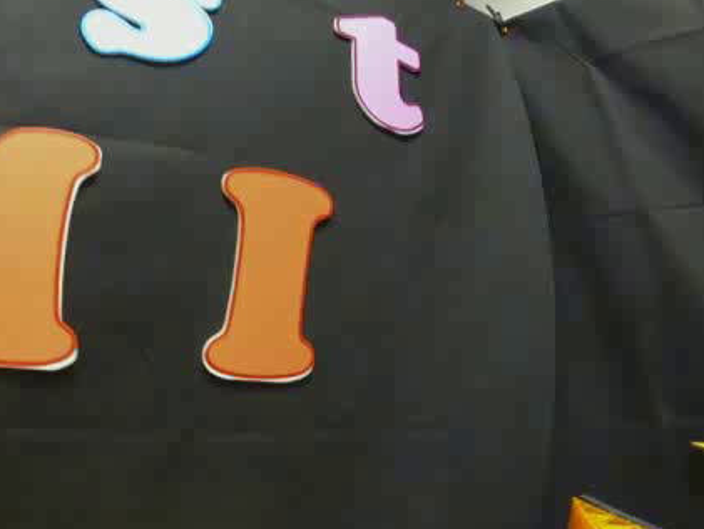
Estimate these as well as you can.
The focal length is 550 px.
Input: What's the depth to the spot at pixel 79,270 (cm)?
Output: Approx. 65.0 centimeters.
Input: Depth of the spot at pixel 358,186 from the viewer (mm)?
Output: Approx. 884 millimeters.
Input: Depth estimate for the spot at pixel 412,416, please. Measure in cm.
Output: Approx. 82.4 centimeters.
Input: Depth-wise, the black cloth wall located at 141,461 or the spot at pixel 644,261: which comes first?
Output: The black cloth wall located at 141,461.
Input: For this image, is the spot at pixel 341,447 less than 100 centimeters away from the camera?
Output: Yes.
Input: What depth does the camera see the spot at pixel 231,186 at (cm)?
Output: Approx. 77.8 centimeters.
